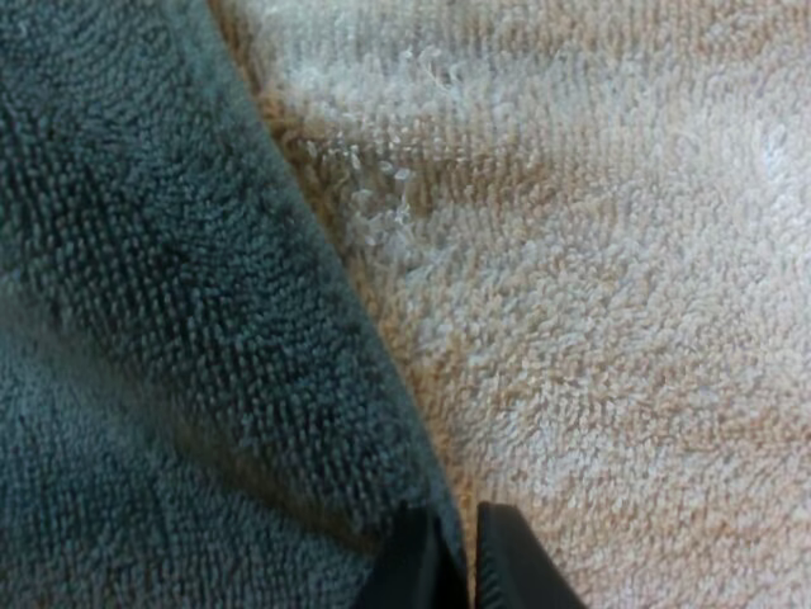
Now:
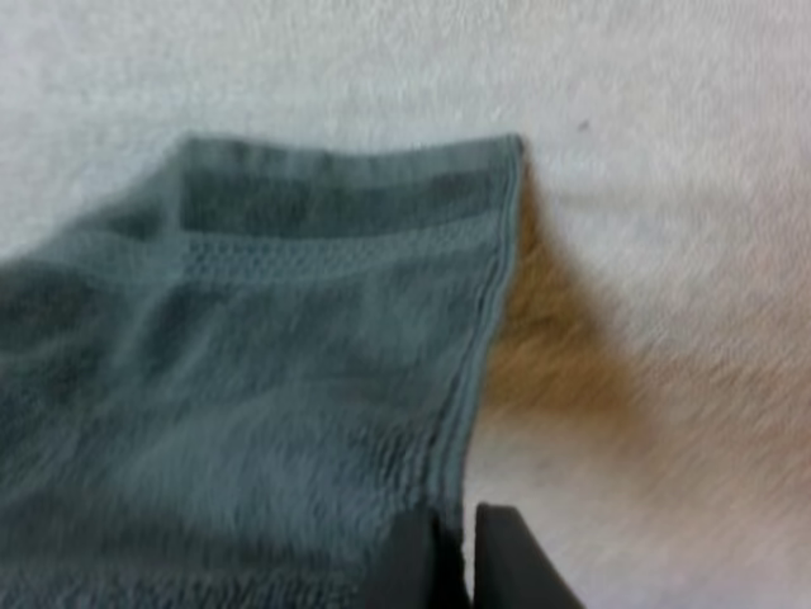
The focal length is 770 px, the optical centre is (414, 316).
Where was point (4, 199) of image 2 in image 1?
out of view
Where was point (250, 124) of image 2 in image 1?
out of view
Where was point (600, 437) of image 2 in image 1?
out of view
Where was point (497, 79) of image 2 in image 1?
out of view
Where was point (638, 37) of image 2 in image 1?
out of view
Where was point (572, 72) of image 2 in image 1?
out of view
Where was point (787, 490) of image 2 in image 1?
out of view
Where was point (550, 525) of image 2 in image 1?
out of view
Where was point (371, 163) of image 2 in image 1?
out of view
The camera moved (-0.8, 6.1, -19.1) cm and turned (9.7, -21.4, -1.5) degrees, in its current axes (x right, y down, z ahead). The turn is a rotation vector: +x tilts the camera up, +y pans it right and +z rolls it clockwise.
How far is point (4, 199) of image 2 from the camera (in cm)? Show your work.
Match in image 1: out of view, so can't triangulate
Estimated depth ≈ 42.3 cm
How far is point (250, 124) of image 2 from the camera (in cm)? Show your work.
Match in image 1: out of view, so can't triangulate
Estimated depth ≈ 38.5 cm
